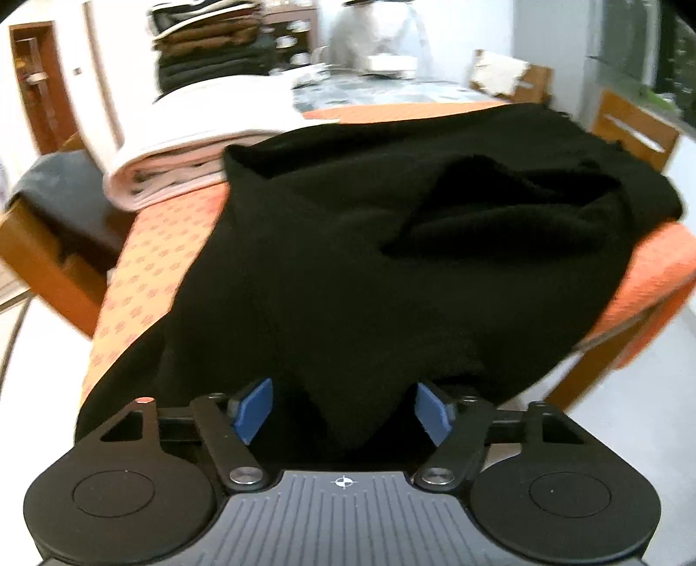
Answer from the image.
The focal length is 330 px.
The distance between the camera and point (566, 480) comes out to 0.049m.
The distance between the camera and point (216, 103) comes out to 0.393m.
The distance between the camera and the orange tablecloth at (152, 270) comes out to 0.268m.
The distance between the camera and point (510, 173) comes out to 0.248m.
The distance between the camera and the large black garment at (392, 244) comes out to 0.238m.
